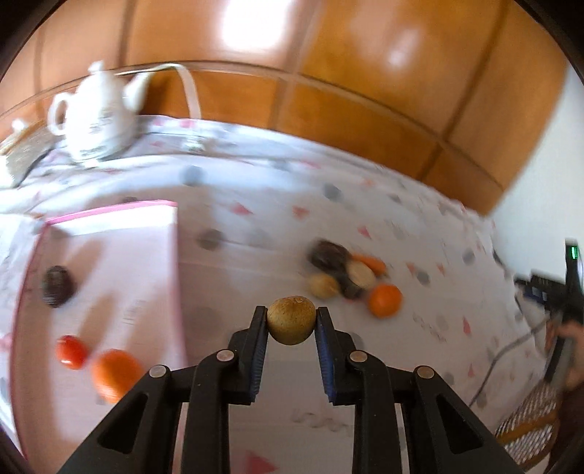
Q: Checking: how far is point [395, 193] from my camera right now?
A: 38.2 cm
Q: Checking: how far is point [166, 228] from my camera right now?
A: 21.5 cm
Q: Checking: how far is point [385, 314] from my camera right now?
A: 21.6 cm
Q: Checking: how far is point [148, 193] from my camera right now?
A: 24.6 cm
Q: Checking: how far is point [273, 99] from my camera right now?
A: 35.5 cm
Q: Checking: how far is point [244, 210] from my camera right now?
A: 27.3 cm
